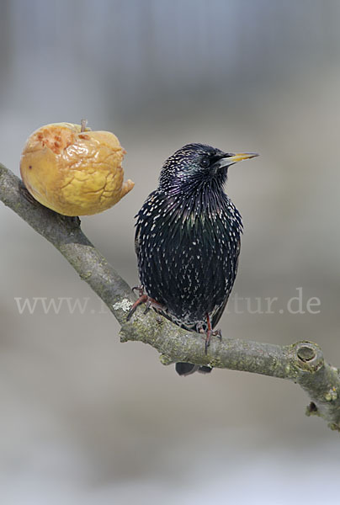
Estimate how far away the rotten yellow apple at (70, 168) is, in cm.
442.7
